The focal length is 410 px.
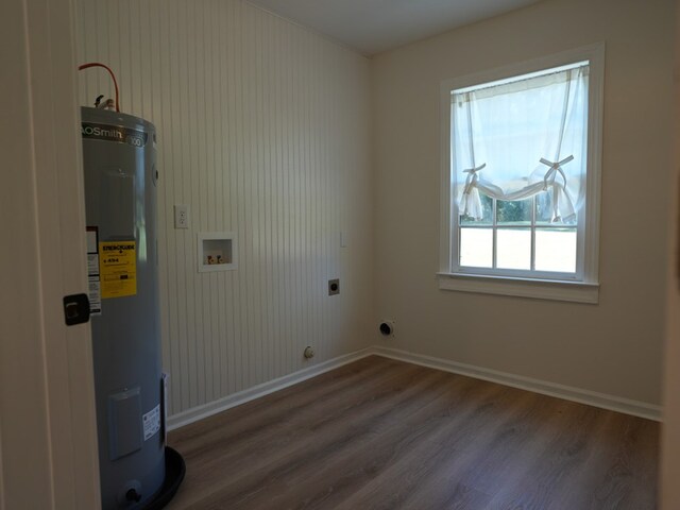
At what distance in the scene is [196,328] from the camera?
2.53 metres

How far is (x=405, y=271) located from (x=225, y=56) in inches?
85.0

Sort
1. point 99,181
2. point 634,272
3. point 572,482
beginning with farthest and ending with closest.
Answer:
point 634,272 > point 572,482 > point 99,181

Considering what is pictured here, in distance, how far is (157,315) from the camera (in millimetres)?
1809

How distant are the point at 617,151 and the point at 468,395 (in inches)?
72.5

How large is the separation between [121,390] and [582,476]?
2084 millimetres

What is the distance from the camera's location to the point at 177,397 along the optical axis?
8.07ft

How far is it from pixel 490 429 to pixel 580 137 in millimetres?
1948

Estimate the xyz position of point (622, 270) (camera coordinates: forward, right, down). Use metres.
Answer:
(2.58, 1.76, 0.10)

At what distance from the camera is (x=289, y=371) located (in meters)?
3.11

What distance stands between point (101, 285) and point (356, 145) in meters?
2.57

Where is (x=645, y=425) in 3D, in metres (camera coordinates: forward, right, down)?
(2.42, 1.79, 1.00)

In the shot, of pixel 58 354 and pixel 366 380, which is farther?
pixel 366 380

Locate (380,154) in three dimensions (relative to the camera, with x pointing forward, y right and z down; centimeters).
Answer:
(374, 37, -91)

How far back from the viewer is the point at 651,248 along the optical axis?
247 cm

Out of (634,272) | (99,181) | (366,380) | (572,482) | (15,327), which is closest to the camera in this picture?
(15,327)

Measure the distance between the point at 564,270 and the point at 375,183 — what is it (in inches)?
68.0

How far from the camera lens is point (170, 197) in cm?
238

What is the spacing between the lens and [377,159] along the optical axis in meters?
3.77

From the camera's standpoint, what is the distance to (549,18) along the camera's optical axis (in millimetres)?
2758

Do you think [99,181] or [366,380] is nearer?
[99,181]

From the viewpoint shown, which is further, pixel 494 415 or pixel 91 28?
pixel 494 415

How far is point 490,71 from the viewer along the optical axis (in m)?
3.04
